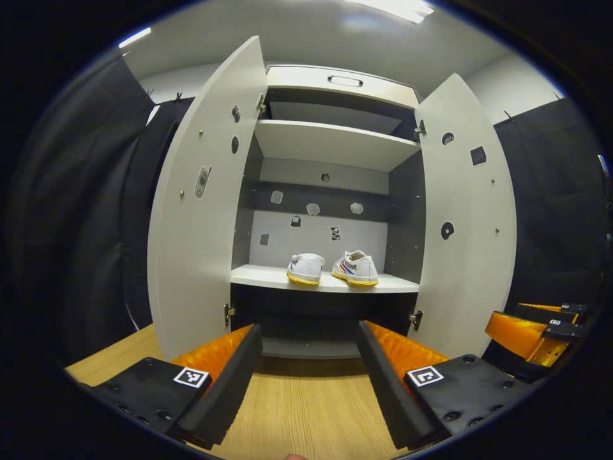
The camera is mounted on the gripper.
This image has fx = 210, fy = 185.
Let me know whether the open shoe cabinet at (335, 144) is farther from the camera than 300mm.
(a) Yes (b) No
(a) Yes
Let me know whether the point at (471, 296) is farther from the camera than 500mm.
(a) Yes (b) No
(b) No
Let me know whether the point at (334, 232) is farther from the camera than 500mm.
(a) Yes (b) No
(a) Yes
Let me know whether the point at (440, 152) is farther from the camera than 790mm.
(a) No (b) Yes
(a) No
